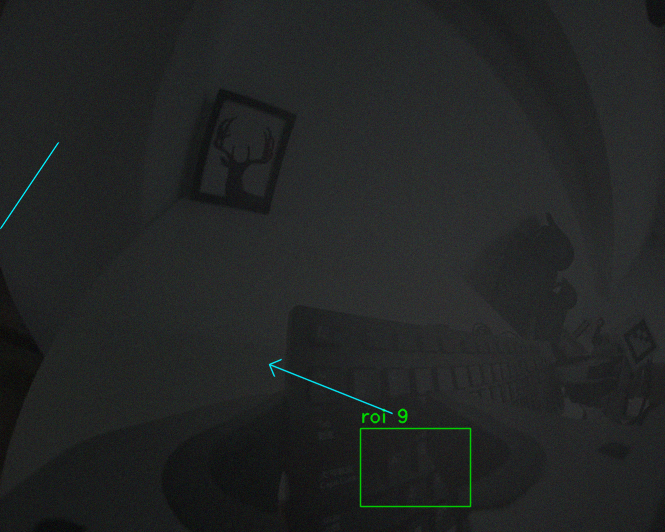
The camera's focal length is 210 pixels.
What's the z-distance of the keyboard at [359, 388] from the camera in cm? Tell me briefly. Looks like 9.1 cm.
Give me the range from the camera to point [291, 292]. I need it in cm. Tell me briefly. The camera is 25.3 cm from point [291, 292].
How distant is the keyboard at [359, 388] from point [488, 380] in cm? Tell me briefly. About 10.4 cm apart.
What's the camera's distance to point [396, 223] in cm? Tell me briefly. That's 55.7 cm.
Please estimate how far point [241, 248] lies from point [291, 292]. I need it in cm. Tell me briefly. ~10.3 cm
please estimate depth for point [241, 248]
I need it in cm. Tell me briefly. That's 29.2 cm.
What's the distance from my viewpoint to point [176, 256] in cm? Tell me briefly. Looks like 22.7 cm.
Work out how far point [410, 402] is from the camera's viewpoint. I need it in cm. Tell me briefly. Around 9.4 cm.
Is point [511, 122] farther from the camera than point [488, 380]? yes
